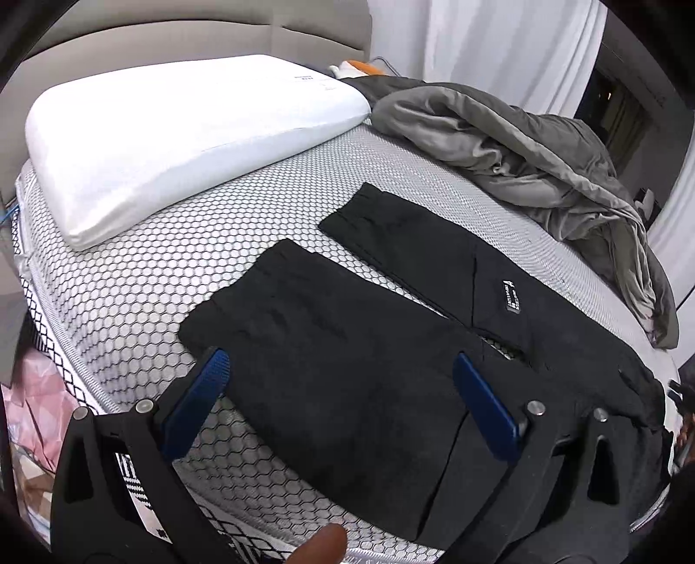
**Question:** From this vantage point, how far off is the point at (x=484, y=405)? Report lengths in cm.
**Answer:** 8.2 centimeters.

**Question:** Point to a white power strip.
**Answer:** Not in this picture.

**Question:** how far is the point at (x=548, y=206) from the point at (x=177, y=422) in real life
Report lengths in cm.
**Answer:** 85.2 centimeters.

